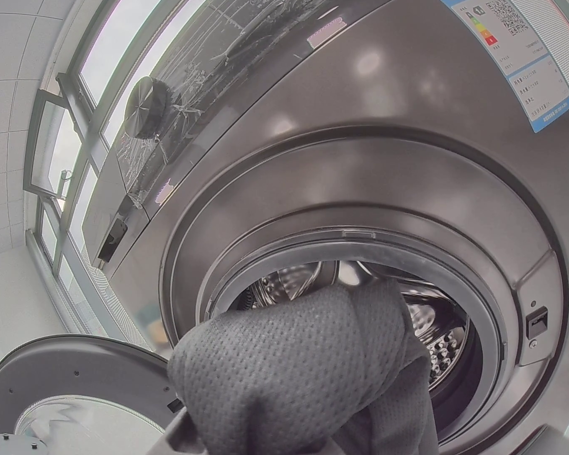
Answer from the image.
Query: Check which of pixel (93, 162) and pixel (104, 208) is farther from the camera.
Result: Pixel (93, 162).
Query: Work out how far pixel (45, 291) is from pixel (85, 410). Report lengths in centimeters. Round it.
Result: 406 centimeters.
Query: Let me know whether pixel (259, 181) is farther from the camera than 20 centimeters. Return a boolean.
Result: False
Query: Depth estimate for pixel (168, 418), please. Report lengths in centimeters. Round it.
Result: 20 centimeters.
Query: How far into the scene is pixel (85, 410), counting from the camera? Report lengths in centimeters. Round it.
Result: 14 centimeters.
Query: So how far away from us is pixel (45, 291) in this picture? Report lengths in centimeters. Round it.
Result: 206 centimeters.
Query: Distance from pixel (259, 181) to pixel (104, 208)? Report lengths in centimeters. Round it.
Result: 23 centimeters.
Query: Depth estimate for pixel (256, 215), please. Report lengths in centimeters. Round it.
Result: 18 centimeters.
